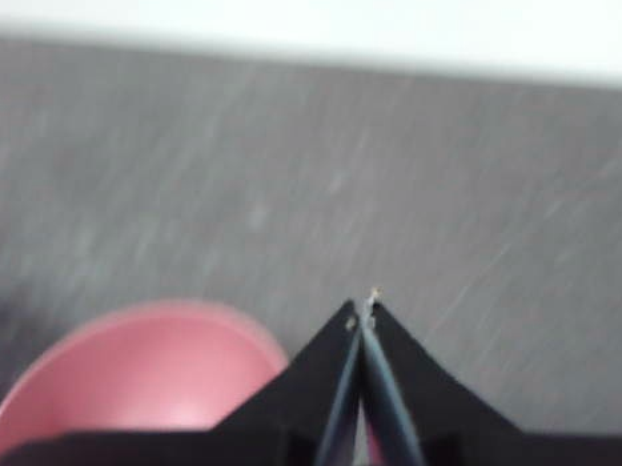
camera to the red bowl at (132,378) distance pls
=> About 14.8 in
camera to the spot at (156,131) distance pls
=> About 26.2 in
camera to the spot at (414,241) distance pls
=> About 20.6 in
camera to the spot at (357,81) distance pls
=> About 29.8 in
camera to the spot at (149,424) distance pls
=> About 14.8 in
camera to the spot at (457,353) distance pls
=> About 16.9 in
